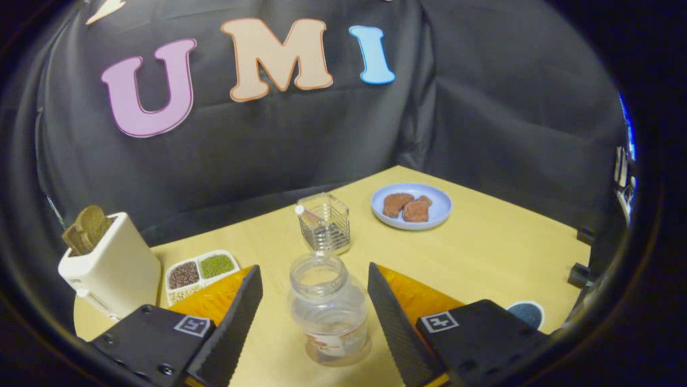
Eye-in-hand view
The 3D distance between the point at (212, 263) and the point at (248, 39) comes to sixty-one centimetres.
Measured from the camera, the point at (408, 193) is fifty-eight centimetres away.
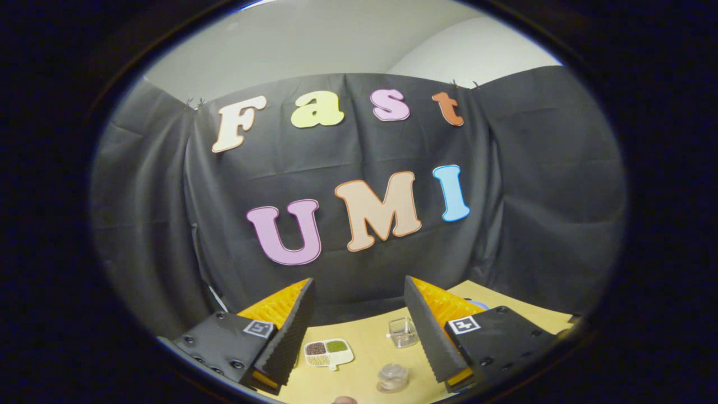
The 3D distance between the point at (230, 304) and the point at (315, 193) comes to sixty-eight centimetres.
Measured from the camera, the point at (428, 207) is seventy-six centimetres away.
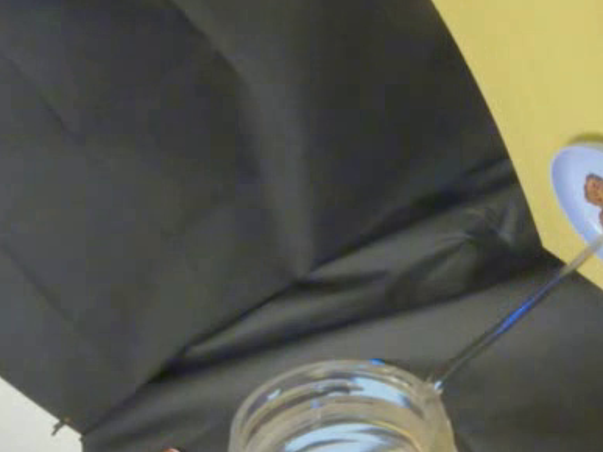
The 3D distance between the point at (50, 306) and the point at (365, 309) comes to eighty-six centimetres.
Measured from the camera, the point at (50, 306) is one hundred twenty-seven centimetres away.
